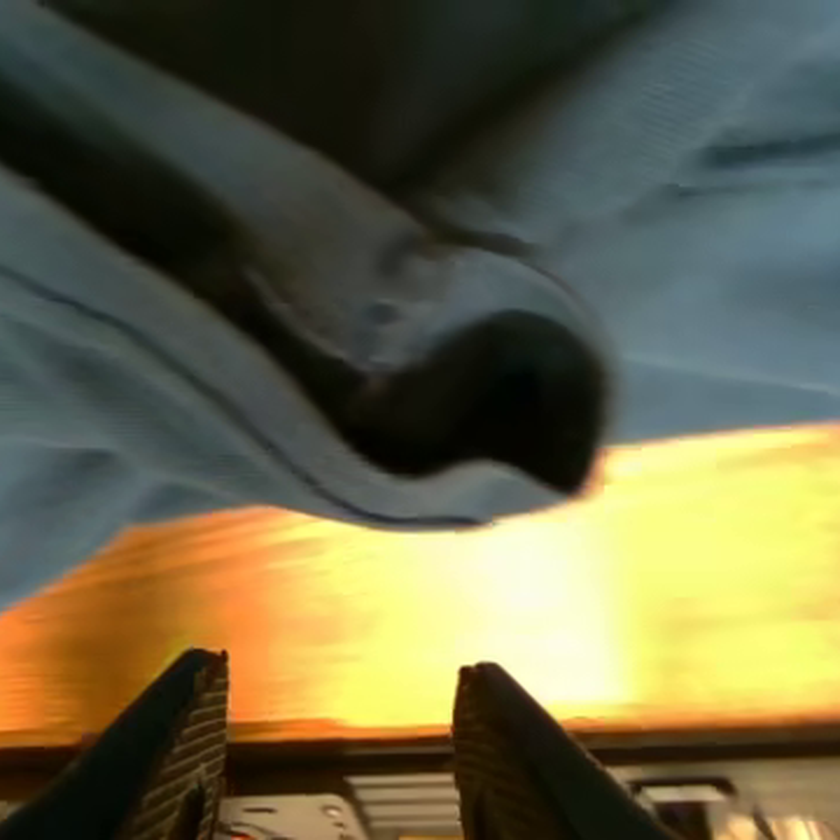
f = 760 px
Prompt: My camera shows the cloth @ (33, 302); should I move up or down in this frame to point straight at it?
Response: up

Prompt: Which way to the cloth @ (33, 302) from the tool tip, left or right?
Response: left

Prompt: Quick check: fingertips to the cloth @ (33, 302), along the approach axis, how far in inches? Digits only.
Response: 2.1

